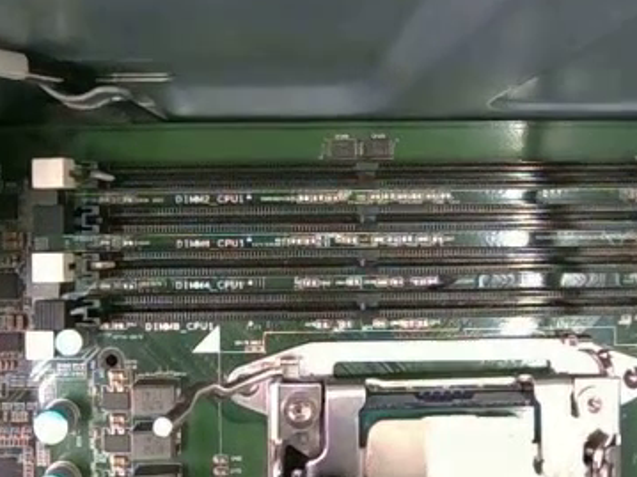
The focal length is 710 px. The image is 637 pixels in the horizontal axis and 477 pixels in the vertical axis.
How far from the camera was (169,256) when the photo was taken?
164 millimetres

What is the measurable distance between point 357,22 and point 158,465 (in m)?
0.11

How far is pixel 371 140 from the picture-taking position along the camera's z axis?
0.17 meters

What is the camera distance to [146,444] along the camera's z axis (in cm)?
15.9

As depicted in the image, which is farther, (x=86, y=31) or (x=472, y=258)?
(x=472, y=258)

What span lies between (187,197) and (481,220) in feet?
0.23

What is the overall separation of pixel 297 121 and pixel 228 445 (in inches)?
3.12

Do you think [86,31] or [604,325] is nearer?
[86,31]

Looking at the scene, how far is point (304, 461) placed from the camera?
16.3cm

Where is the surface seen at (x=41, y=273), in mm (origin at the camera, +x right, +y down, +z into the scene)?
(-59, 8, 146)

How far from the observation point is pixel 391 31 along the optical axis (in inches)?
4.31

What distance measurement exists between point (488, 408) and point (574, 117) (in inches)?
2.81

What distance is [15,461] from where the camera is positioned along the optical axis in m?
0.16

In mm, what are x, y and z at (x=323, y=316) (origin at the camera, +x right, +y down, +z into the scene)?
(1, 19, 169)

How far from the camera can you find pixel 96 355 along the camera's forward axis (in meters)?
0.17

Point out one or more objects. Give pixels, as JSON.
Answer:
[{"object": "thin wire lever", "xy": [219, 390]}]

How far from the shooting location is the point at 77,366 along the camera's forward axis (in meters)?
0.16
